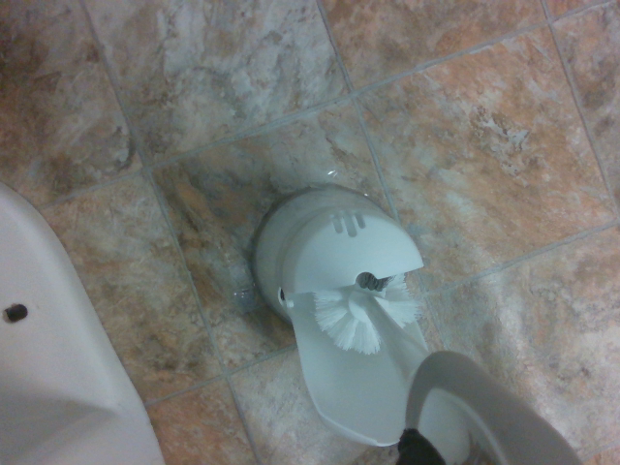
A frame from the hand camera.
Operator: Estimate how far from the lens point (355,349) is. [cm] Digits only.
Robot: 43.1
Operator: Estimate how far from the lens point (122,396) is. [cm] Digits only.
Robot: 51.5
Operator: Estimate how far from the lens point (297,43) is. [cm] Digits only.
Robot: 53.8
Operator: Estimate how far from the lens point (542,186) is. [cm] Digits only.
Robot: 55.5
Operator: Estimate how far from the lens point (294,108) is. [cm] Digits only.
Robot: 53.9
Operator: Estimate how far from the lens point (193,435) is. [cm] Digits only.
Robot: 53.7
